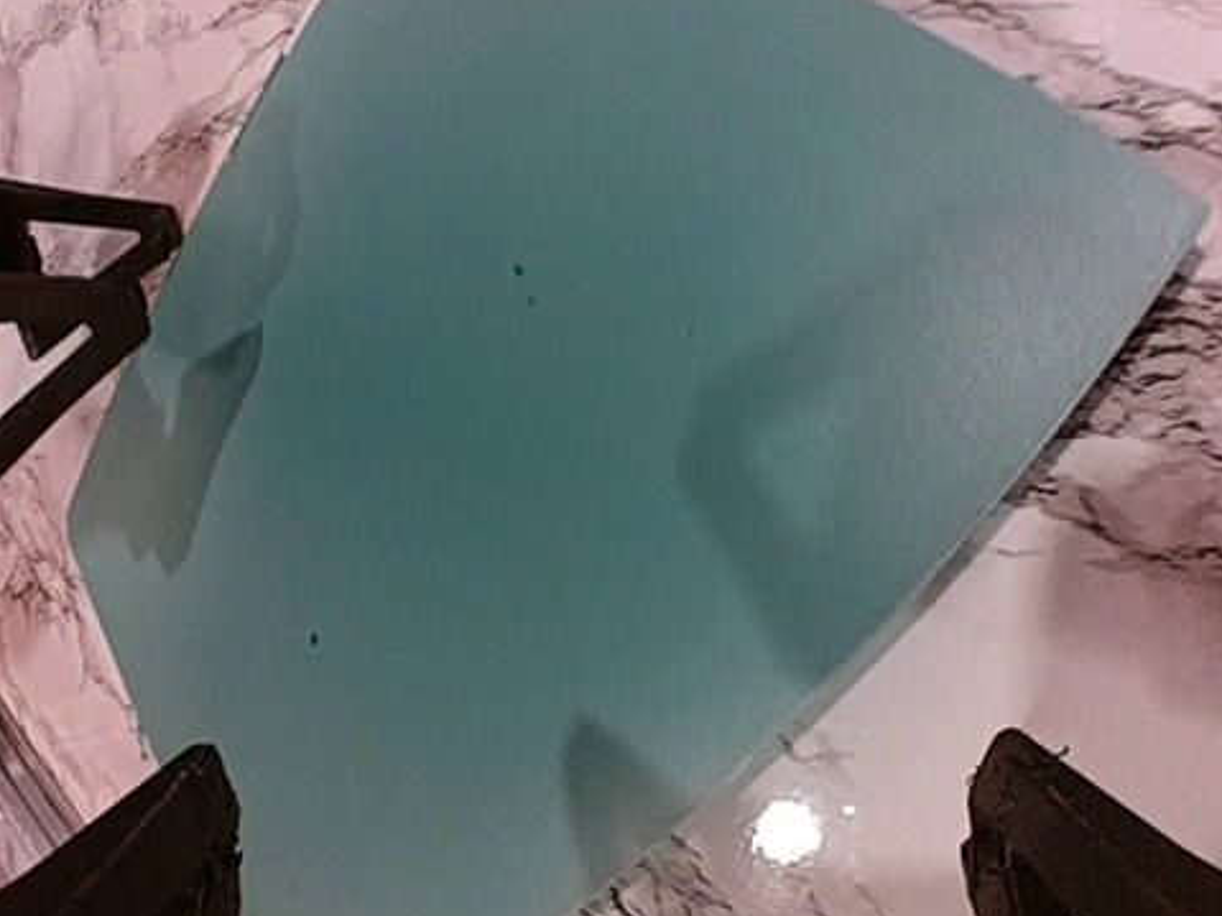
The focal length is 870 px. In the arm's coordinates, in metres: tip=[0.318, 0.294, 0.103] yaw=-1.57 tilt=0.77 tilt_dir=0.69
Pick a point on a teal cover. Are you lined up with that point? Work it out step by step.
Teal cover: pixel (631, 299)
Where the gripper would land if lowered straight down: (791, 677)
Offset right in the image ≈ -0.031 m
Offset up in the image ≈ 0.073 m
Image right, in the arm's axes = (cos(yaw), sin(yaw)) = (cos(-1.57), sin(-1.57)) = (0.001, -1.000)
Image up, in the arm's axes = (-sin(yaw), cos(yaw)) = (1.000, 0.001)
Move = offset right * image right + offset up * image up = -0.031 * (0.001, -1.000) + 0.073 * (1.000, 0.001) = (0.073, 0.031) m
Goal = tip + move = (0.318, 0.294) + (0.073, 0.031) = (0.391, 0.325) m
Distance to move = sqrt(0.073^2 + 0.031^2) = 0.079 m
Lined up (within 0.02 m)? 0.079 >= 0.02, so no
